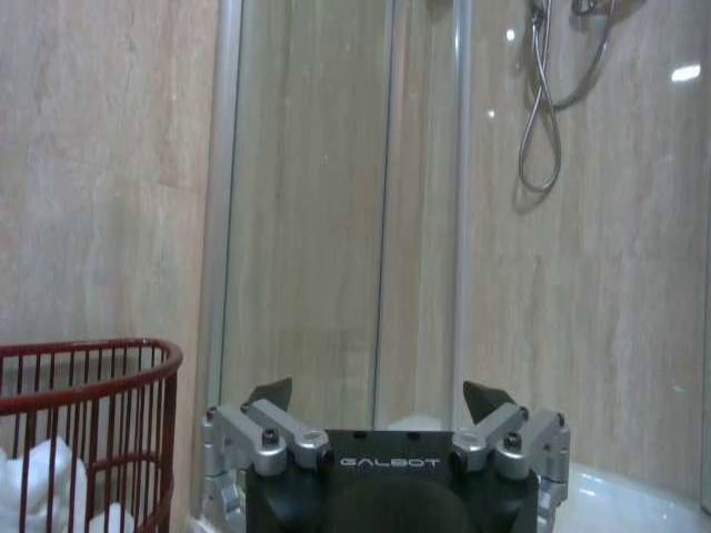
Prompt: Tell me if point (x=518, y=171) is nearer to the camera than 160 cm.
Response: yes

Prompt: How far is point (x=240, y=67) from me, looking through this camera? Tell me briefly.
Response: About 69.1 cm from the camera.

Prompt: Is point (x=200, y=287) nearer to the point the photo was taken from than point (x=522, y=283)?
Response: yes

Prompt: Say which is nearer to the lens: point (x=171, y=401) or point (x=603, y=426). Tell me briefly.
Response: Closer: point (x=171, y=401)

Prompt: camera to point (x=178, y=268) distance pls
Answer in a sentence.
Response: I'd say 63.4 cm.

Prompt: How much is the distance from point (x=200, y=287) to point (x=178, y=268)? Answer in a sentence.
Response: I'd say 4.7 cm.

